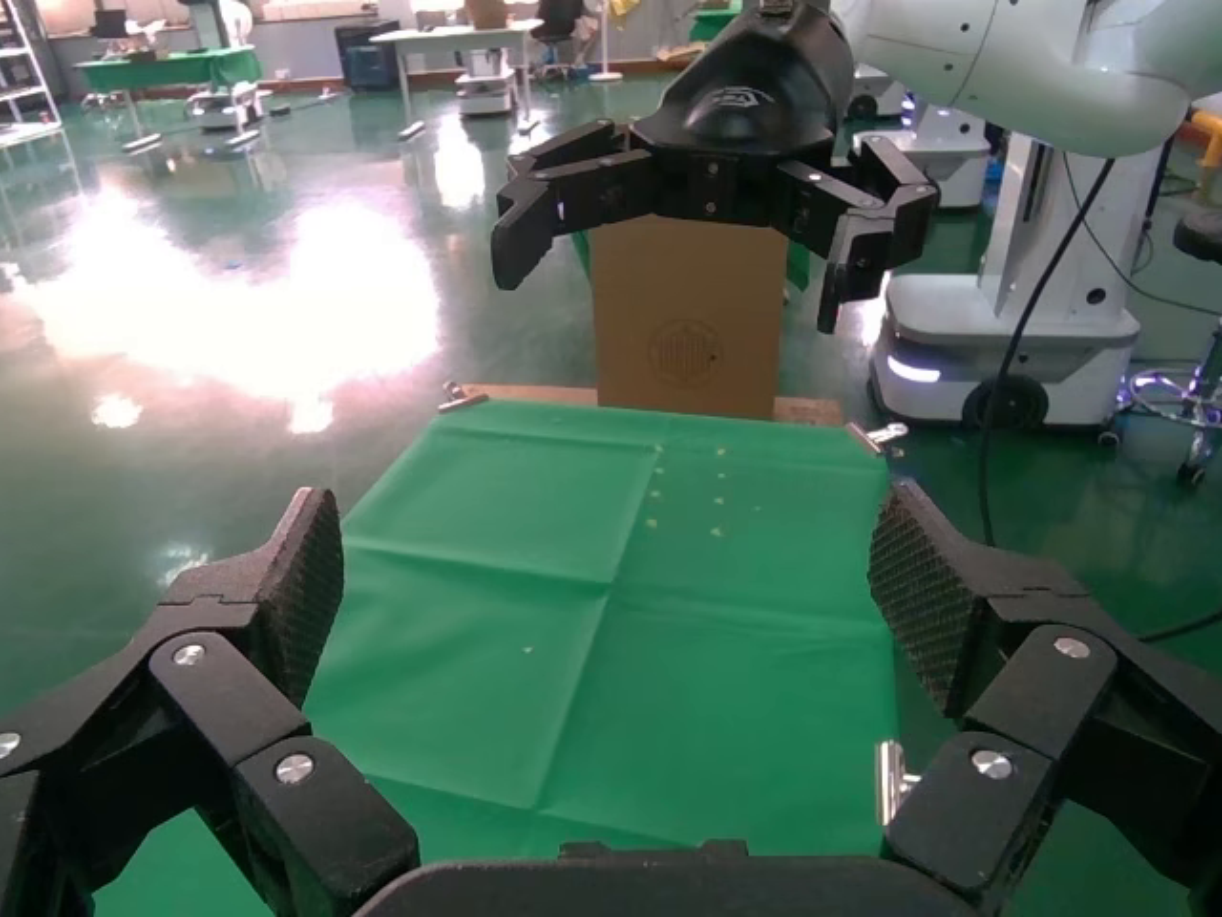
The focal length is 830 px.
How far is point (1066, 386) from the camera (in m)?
1.939
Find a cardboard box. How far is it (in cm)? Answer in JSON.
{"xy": [688, 277], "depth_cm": 155.5}
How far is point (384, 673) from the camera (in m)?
0.712
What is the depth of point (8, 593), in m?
1.820
